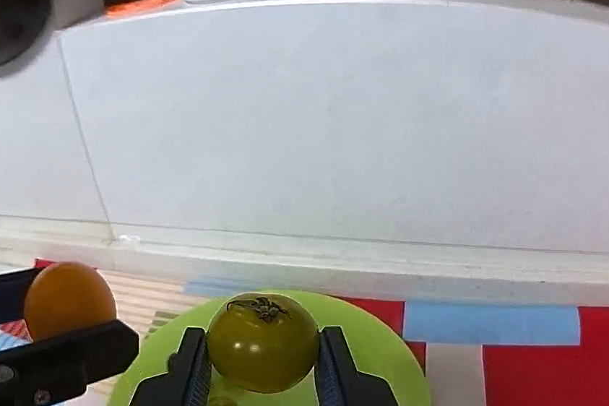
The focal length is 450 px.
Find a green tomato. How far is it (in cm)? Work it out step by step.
Pixel: (261, 338)
Edges: (206, 341), (319, 345)
Span in pixels = sqrt((319 - 206)^2 + (345 - 341)^2) = 113 px
Real span ≈ 2.8 cm
Depth = focal length * real span / span in pixels = 450 * 2.8 / 113 = 11.2 cm
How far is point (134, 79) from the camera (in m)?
0.307
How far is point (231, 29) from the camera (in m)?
0.270
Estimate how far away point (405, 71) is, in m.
0.257
